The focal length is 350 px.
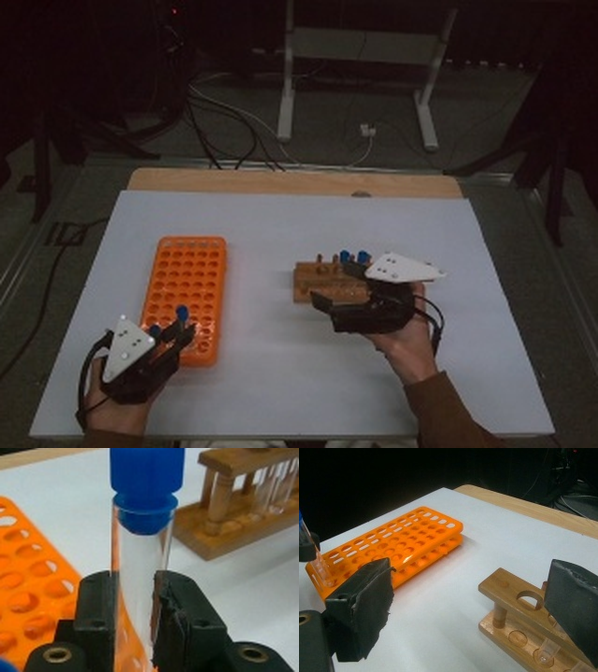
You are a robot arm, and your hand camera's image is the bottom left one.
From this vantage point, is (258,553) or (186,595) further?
(258,553)

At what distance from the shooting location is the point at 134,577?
75 millimetres

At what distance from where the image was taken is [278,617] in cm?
26.9

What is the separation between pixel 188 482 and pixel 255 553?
149 millimetres

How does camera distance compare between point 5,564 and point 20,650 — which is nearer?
point 20,650

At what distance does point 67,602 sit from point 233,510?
0.738ft

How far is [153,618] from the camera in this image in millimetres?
84

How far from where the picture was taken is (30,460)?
51.0 centimetres

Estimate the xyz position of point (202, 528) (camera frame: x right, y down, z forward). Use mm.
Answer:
(47, -29, 331)

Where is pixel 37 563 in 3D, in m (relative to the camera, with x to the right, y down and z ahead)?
(-0.073, 0.002, 0.217)

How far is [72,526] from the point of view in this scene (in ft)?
1.123

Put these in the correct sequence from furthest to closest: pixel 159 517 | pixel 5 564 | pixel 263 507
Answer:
1. pixel 263 507
2. pixel 5 564
3. pixel 159 517

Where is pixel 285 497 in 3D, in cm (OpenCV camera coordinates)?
(13.1, -6.0, 36.5)

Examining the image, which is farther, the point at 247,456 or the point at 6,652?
the point at 247,456

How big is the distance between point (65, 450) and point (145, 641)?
0.519m

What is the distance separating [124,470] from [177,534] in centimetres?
27.5

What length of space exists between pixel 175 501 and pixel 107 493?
0.344 meters

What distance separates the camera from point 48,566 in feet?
0.716

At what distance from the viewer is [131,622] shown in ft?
0.269

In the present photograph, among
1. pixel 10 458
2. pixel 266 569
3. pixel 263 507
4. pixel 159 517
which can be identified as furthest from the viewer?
pixel 10 458

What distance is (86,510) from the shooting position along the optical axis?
1.209ft

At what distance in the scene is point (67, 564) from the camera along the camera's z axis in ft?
0.712
